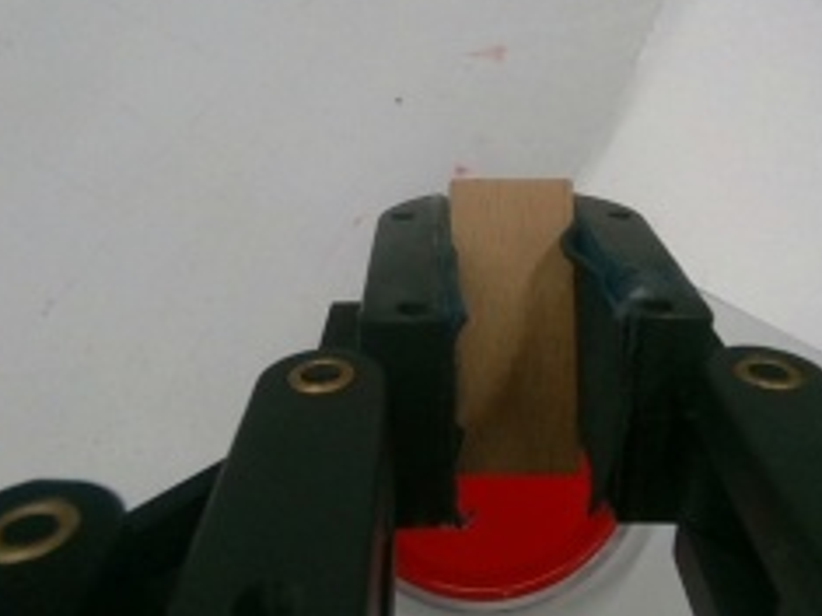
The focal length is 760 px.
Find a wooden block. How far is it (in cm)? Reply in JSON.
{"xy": [508, 215], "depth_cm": 10.0}
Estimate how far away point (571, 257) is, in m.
0.098
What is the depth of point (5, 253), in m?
0.226
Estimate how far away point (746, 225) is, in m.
0.211
